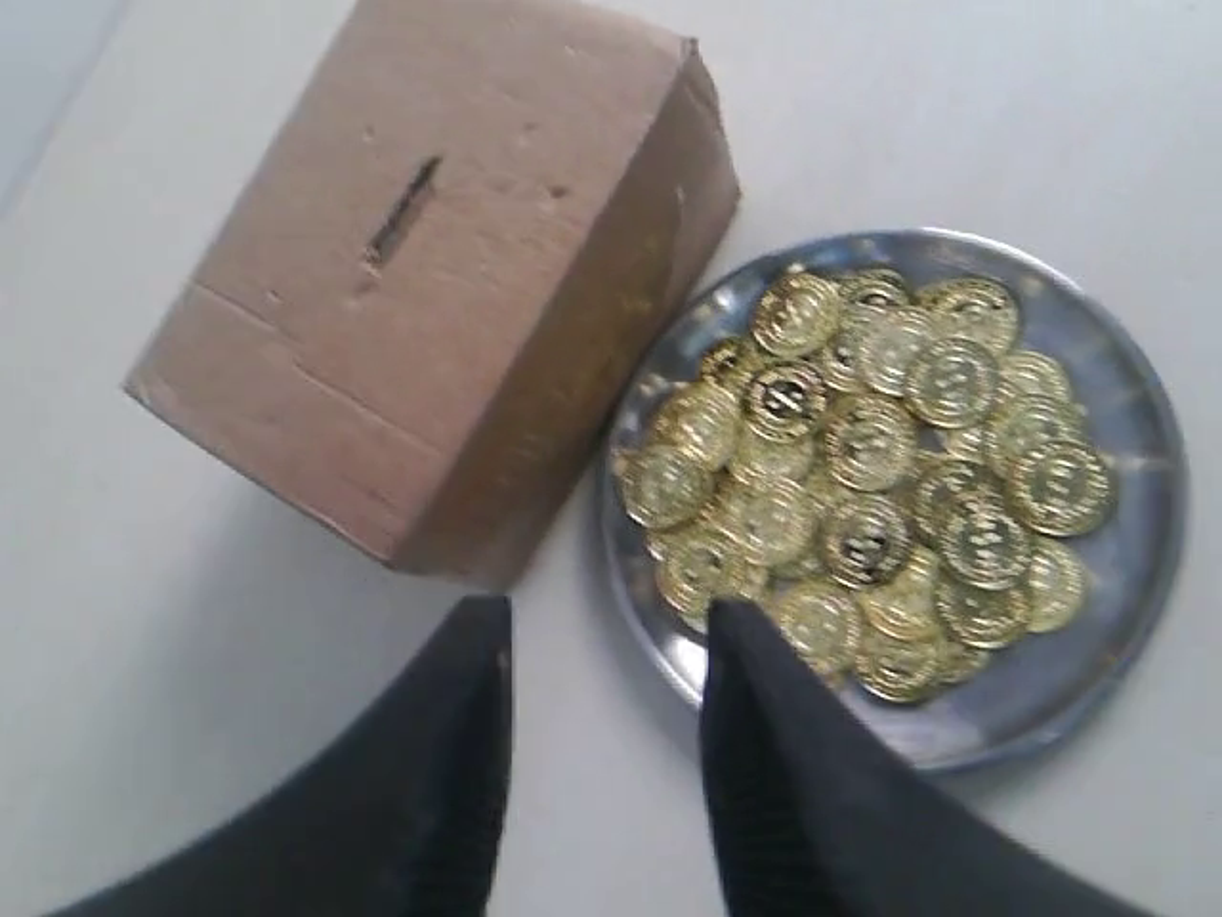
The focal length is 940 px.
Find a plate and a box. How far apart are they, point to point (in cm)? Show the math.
Plate: at (1127, 574), depth: about 32.1 cm
Box: at (440, 270), depth: about 30.9 cm
Difference in the image plane: about 25.2 cm
Depth difference = 32.1 - 30.9 = 1.2 cm
Straight-line distance = sqrt(difference in the image plane^2 + depth difference^2) = sqrt(25.2^2 + 1.2^2) = 25.2 cm
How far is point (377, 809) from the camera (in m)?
0.071
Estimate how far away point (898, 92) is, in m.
0.386
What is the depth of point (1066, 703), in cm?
31.5
